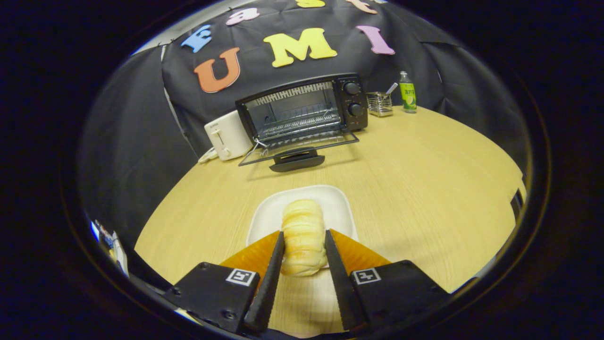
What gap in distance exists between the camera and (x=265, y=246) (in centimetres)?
11.5

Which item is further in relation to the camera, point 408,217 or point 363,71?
point 363,71

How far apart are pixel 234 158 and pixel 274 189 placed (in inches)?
11.63

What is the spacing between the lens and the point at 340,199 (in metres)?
0.209

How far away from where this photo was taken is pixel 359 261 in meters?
0.085

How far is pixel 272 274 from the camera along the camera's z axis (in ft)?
0.250

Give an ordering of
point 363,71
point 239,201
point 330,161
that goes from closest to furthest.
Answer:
point 239,201 < point 330,161 < point 363,71

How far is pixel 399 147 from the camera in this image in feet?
0.953

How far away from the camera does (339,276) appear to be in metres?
0.072

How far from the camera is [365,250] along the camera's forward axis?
0.101m

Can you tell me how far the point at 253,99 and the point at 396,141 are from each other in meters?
0.375

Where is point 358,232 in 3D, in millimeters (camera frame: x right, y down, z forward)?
(59, 72, 155)

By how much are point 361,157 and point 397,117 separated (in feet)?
1.066

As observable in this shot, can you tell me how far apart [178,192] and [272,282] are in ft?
1.740

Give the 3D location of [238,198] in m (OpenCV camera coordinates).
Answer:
(-0.131, 0.050, 0.280)

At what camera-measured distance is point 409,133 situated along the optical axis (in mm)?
333

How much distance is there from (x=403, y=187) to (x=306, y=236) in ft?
0.525

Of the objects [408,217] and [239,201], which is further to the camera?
[239,201]

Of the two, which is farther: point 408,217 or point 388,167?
point 388,167

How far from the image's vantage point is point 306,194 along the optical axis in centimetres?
23.5

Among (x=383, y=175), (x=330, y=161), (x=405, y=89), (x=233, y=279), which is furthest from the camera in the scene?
(x=405, y=89)

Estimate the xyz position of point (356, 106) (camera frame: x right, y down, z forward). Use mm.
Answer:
(124, -195, 325)
